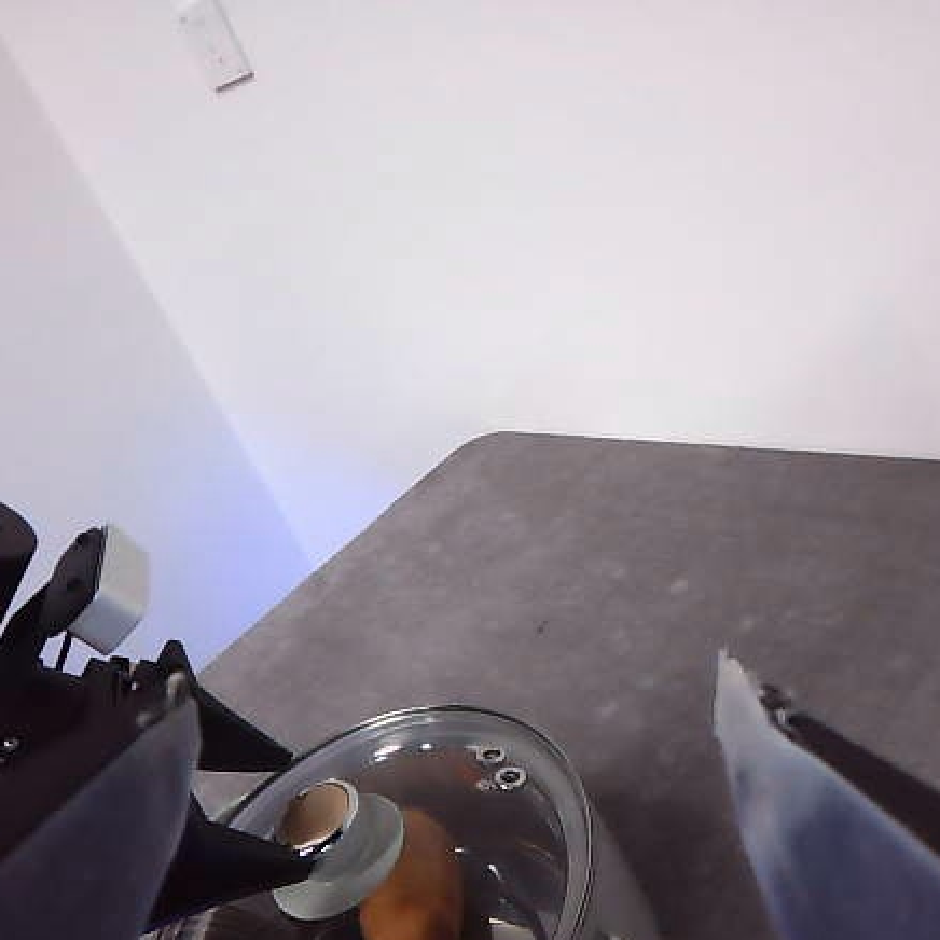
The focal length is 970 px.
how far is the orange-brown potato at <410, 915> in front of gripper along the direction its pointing 0.277 m.
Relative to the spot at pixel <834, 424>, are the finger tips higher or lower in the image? Lower.
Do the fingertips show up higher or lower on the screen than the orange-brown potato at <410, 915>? Higher.
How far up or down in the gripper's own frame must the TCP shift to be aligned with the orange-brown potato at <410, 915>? 0.301 m down.
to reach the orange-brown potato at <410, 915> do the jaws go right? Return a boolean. False
